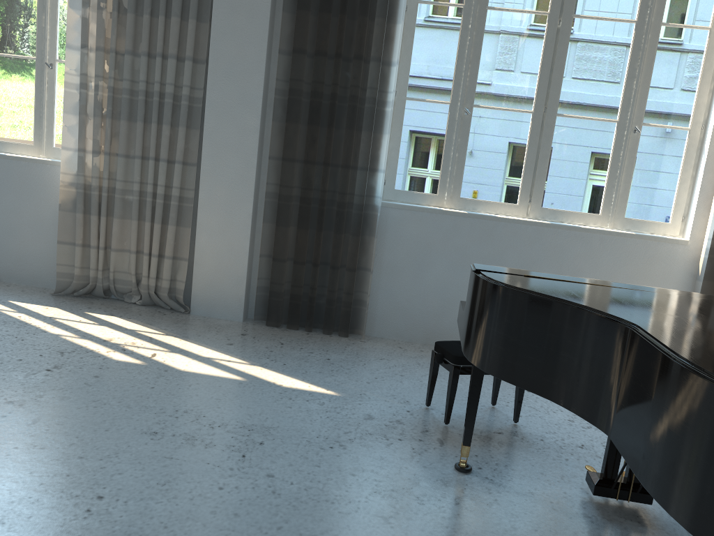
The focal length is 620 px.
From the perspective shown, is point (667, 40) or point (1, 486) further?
point (667, 40)

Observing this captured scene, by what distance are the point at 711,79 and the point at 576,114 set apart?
0.83m

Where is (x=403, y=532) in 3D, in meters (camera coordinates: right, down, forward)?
(0.15, 0.82, 1.97)

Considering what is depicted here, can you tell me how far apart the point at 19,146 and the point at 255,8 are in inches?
79.3

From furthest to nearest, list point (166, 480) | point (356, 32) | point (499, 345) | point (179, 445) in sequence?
point (356, 32), point (179, 445), point (166, 480), point (499, 345)

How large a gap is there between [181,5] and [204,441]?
2.88 metres

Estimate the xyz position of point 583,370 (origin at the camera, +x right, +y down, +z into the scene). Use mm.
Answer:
(622, 258, 1694)

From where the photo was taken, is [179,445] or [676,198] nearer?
[179,445]

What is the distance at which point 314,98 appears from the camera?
12.8ft

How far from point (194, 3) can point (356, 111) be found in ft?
4.08

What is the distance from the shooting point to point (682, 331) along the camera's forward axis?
4.94ft

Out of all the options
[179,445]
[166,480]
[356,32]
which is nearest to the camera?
[166,480]

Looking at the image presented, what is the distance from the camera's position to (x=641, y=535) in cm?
212

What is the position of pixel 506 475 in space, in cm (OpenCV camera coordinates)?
(59, 79, 244)

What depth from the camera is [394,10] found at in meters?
3.88

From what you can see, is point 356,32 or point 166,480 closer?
point 166,480

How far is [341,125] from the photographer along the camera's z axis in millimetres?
4038

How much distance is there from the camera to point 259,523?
193 centimetres

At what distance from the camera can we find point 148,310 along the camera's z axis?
166 inches

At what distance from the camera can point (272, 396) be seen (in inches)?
117

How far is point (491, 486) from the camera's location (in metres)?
2.34

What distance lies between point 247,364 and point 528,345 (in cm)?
189

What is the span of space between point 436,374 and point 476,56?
2153 mm
